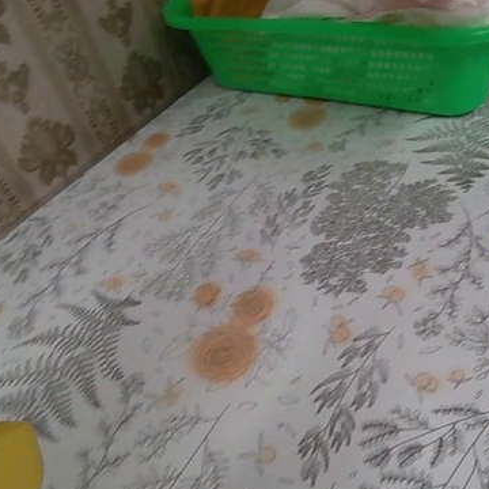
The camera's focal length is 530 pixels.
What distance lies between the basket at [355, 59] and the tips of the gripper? Approx. 435 millimetres
